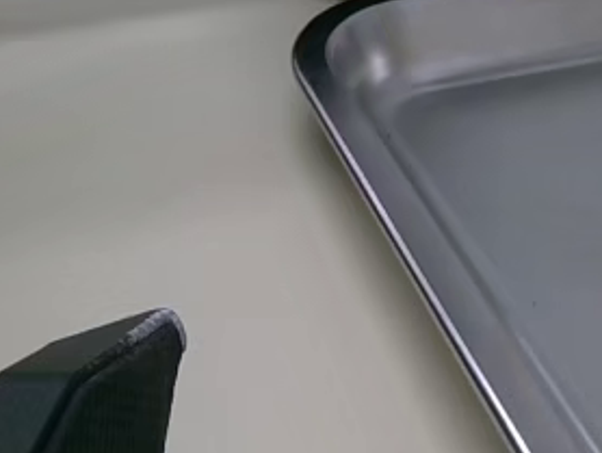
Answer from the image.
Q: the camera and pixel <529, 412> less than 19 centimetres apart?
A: Yes.
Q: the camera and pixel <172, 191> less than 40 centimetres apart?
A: Yes.
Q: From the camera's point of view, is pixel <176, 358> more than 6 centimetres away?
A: Yes.
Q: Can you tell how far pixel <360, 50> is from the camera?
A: 26.8 centimetres.
